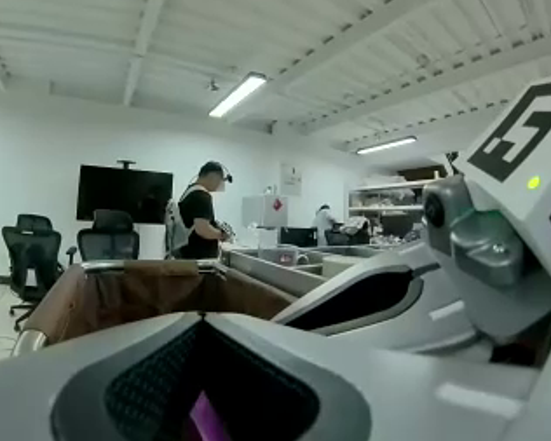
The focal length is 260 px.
Prompt: camera to the spot at pixel (x=246, y=342) distance pls
Report lengths in inches. Round it. Reply in plain English.
Response: Approximately 3 in.

Prompt: distance from camera to the spot at pixel (x=217, y=332)? Report lengths in inches. Round it. Reply in plain English.
Response: About 4 in from the camera.

Prompt: Which is farther out, the spot at pixel (x=65, y=363) or the spot at pixel (x=196, y=321)? Reply in plain English.
Response: The spot at pixel (x=196, y=321).

Prompt: So how far away from us is the spot at pixel (x=133, y=344) in this picture? Report lengths in inches. Round it. Reply in plain English.
Response: Around 3 in.

Prompt: What's the depth of the spot at pixel (x=316, y=384) in this frame? Report lengths in inches. Round it. Reply in plain English.
Response: Approximately 3 in.

Prompt: What's the as-the-crow-flies distance from the spot at pixel (x=246, y=342) to the spot at pixel (x=65, y=363)? Report lengths in inches. Round it. Reply in plain English.
Response: Roughly 2 in.

Prompt: Does the gap between the lens and the spot at pixel (x=163, y=412) exceed 5.3 in?
Response: no

